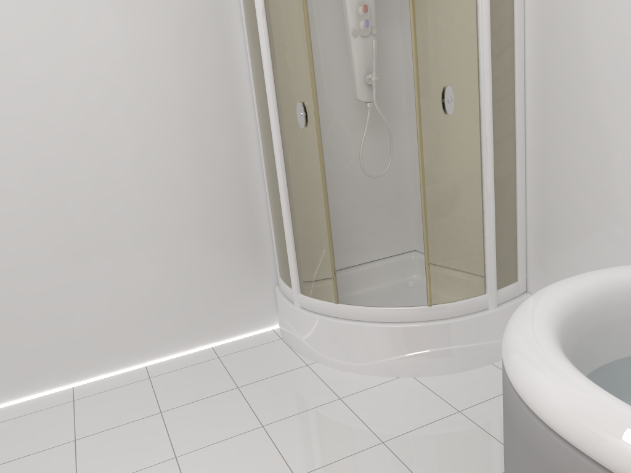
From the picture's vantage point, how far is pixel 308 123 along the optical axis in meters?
2.21

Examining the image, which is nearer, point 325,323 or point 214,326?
point 325,323

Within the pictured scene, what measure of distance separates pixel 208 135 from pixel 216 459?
4.73 feet

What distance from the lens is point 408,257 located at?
3.12 metres

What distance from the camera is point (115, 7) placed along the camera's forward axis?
2327 millimetres

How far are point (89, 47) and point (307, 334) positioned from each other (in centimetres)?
157

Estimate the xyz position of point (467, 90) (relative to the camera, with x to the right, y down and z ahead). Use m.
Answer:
(0.57, -0.55, 2.07)

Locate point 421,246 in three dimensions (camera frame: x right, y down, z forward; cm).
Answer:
(61, 5, 313)

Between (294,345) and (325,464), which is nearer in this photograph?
(325,464)

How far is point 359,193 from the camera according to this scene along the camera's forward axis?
2.97m

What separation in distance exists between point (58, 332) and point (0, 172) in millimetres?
749

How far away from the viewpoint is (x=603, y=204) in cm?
199

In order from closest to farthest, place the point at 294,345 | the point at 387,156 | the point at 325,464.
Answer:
the point at 325,464
the point at 294,345
the point at 387,156

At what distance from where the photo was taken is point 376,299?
2.90 m

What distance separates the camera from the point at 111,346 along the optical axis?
2.60 meters

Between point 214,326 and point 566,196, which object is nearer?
point 566,196

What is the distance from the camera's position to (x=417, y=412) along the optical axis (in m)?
2.06

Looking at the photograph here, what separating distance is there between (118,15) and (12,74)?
0.50m

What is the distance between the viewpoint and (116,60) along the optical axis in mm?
2370

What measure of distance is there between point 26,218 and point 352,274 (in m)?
1.60

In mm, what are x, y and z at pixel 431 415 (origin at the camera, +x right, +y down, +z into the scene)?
(431, 668, 2039)

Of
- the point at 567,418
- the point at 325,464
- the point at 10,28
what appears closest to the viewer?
the point at 567,418

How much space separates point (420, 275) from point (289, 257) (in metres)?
0.95
